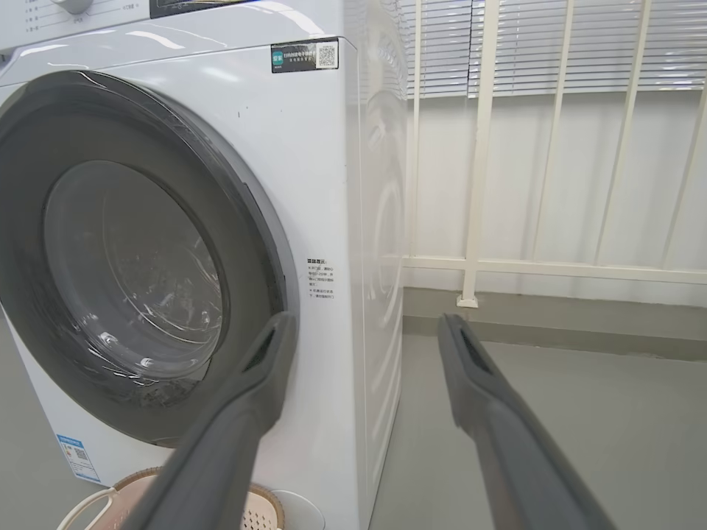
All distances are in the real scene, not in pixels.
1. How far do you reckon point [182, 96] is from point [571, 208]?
Approx. 1.239 m.
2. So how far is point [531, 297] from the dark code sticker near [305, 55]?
Approx. 1.291 m.
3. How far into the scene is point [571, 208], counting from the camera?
Approx. 1.227 m.
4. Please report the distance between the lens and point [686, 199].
Approx. 1.064 m.
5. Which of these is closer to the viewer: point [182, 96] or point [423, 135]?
Point [182, 96].
